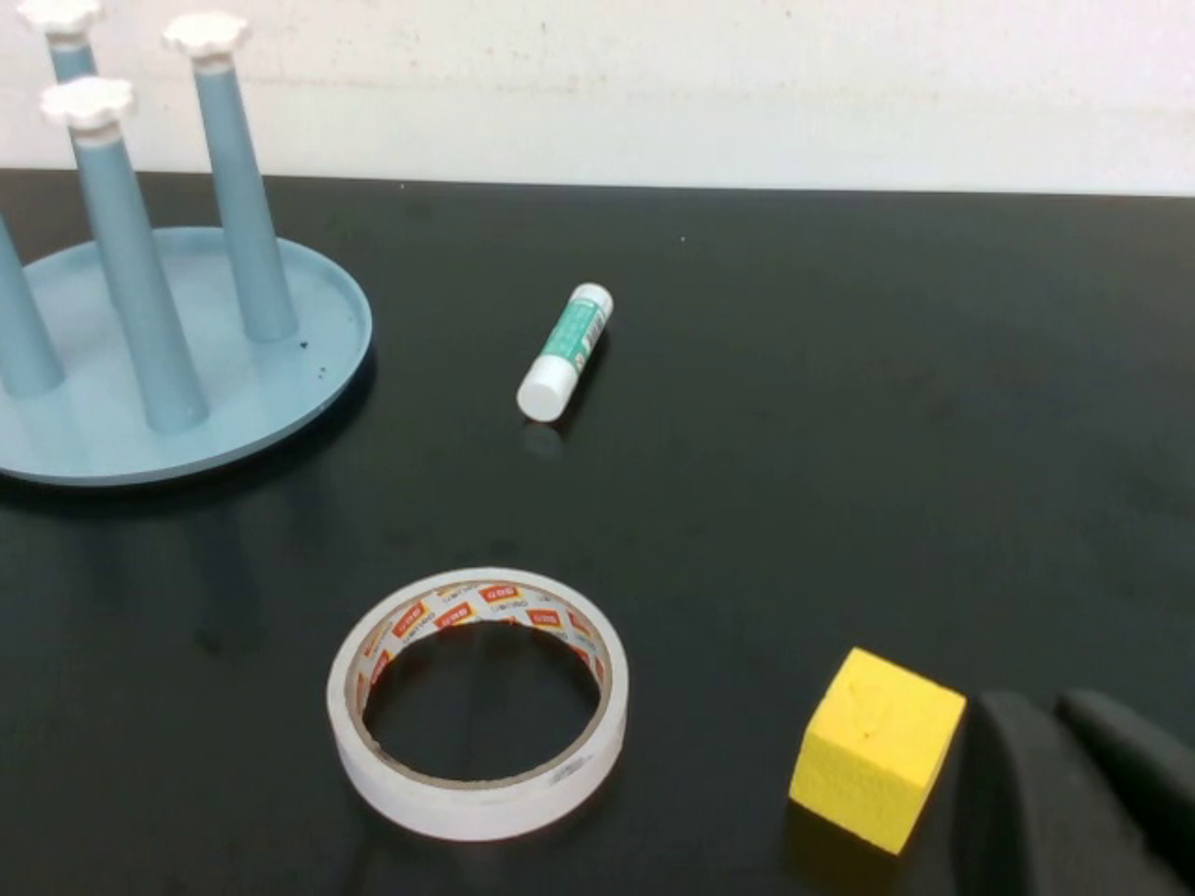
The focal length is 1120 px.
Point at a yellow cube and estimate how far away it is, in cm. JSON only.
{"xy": [876, 749], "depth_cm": 31.0}
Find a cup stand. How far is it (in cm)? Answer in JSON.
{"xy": [112, 439], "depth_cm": 46.0}
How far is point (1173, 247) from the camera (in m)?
0.586
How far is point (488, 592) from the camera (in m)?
0.383
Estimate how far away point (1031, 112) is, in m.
0.620
